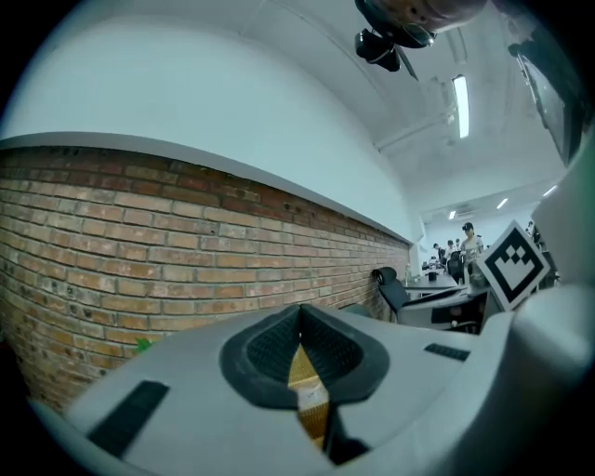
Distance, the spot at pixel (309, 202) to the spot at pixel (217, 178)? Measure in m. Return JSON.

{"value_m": 0.514}

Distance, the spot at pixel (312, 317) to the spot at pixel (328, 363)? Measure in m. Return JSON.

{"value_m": 0.032}

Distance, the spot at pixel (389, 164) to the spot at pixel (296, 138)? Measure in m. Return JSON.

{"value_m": 2.442}

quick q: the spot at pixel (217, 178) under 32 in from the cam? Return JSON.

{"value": true}

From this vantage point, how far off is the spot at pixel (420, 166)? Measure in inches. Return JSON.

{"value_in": 98.0}

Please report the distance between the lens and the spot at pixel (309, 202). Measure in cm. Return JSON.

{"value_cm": 83.1}

